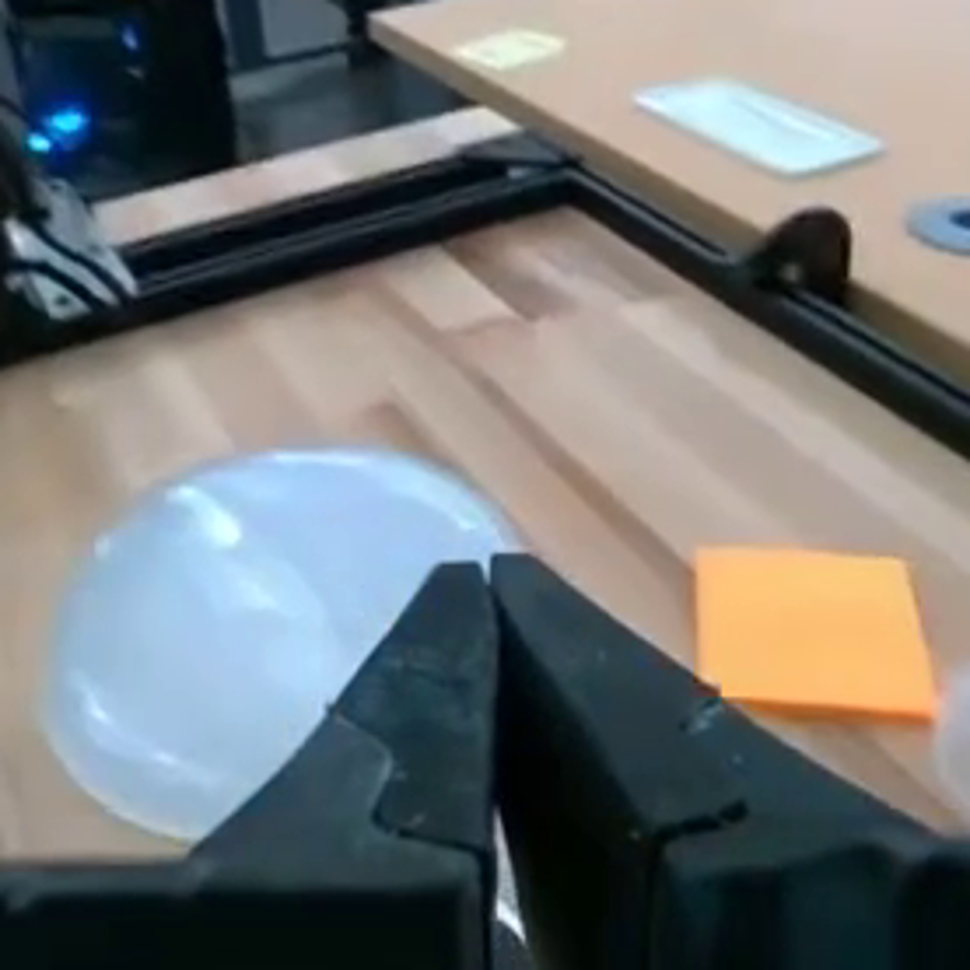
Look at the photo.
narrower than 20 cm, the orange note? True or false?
True
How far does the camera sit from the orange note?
40.0 cm
